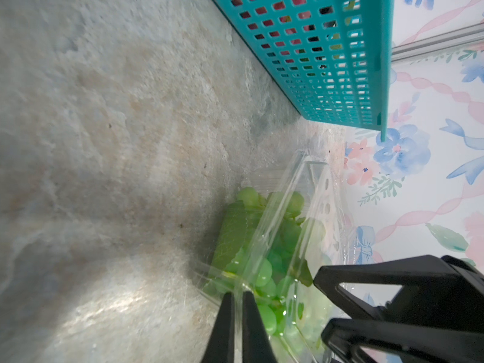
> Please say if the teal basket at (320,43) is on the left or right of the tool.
Looks like right.
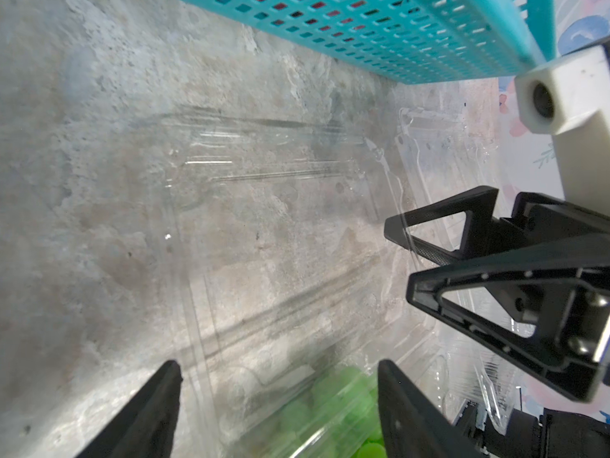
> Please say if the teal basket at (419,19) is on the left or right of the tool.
Looks like right.
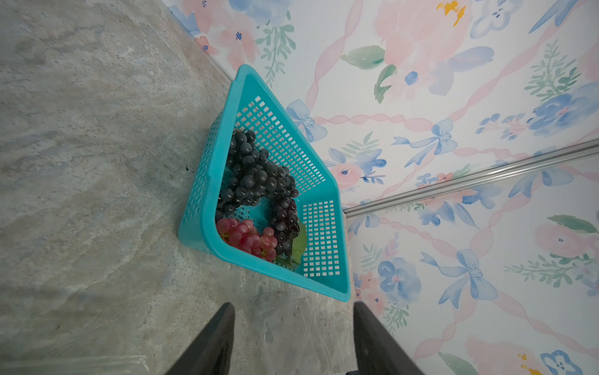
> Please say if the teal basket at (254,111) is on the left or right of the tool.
Looks like left.
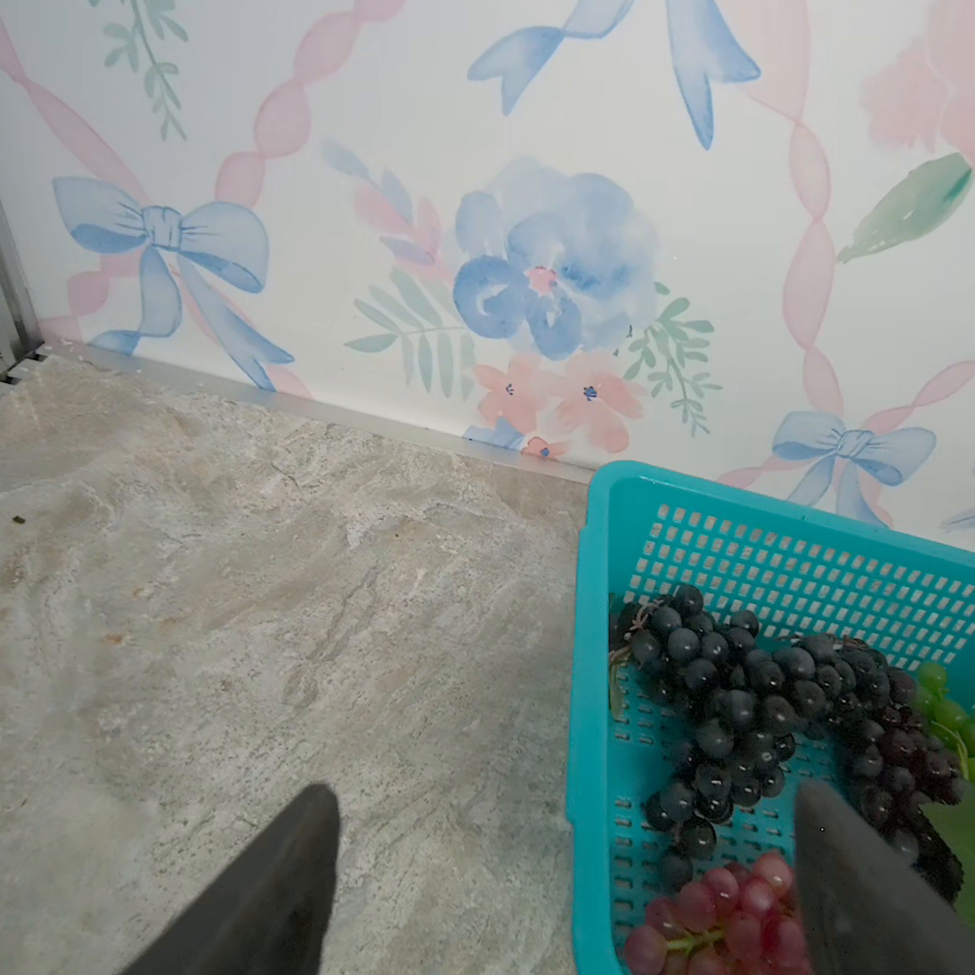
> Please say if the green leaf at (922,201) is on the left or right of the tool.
Looks like right.
